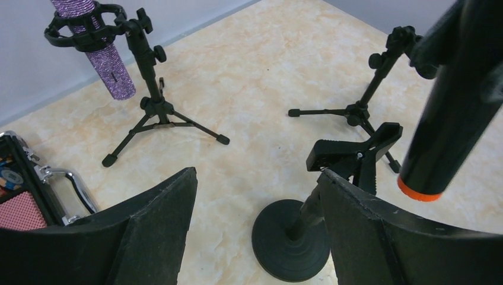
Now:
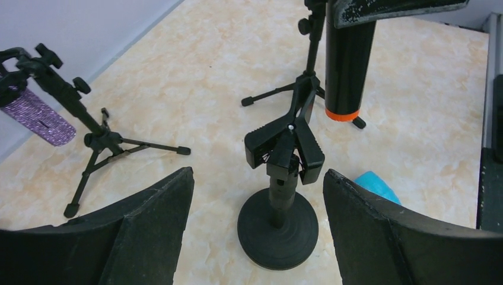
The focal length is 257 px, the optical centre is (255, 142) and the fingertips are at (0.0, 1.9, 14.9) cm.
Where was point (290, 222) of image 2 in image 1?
[305, 238]
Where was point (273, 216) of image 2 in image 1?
[294, 228]
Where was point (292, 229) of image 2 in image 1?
[305, 246]
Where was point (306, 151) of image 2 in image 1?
[362, 183]
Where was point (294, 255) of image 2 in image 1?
[300, 270]
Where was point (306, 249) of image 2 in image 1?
[313, 269]
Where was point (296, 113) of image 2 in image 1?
[370, 146]
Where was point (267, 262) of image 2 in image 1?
[272, 268]
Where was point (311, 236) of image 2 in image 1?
[321, 258]
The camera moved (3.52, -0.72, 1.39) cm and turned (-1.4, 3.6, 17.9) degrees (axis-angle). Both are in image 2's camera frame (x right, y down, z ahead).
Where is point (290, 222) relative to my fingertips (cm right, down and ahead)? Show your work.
Match in image 1: (305, 238)
Lens distortion: small
Corrected for the turn = (305, 238) rotated by (1.4, -3.6, -17.9) degrees = (314, 213)
Shift in x = 314 − 290 = 24 px
Pixels from centre = 314 − 255 = 59 px
Depth = (focal length × move right − pixels from centre × move ahead) ÷ shift = (257 × 3.52 − 59 × 1.39) ÷ 24 = (904.64 − 82.01) ÷ 24 = 822.63 ÷ 24 = 34.3 cm
Right of the camera = (x − centre x) × depth ÷ focal length = (290 − 255) × 34.3 ÷ 257 = 4.7 cm
Down from the camera = (y − centre y) × depth ÷ focal length = (222 − 142) × 34.3 ÷ 257 = 10.7 cm
From the fingertips = (right, down, depth) − fingertips = (4.7, 10.7, 34.3) − (0.0, 1.9, 14.9) = (4.7, 8.8, 19.4) cm
Between the fingers? no
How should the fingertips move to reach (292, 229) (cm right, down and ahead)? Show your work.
Match in image 1: (305, 246)
Lens distortion: small
Corrected for the turn = (305, 246) rotated by (1.4, -3.6, -17.9) degrees = (316, 220)
Shift in x = 316 − 292 = 24 px
Pixels from centre = 316 − 255 = 61 px
Depth = (focal length × move right − pixels from centre × move ahead) ÷ shift = (257 × 3.52 − 61 × 1.39) ÷ 24 = (904.64 − 84.79) ÷ 24 = 819.85 ÷ 24 = 34.2 cm
Right of the camera = (x − centre x) × depth ÷ focal length = (292 − 255) × 34.2 ÷ 257 = 4.9 cm
Down from the camera = (y − centre y) × depth ÷ focal length = (229 − 142) × 34.2 ÷ 257 = 11.6 cm
From the fingertips = (right, down, depth) − fingertips = (4.9, 11.6, 34.2) − (0.0, 1.9, 14.9) = (4.9, 9.7, 19.3) cm
Between the fingers? no
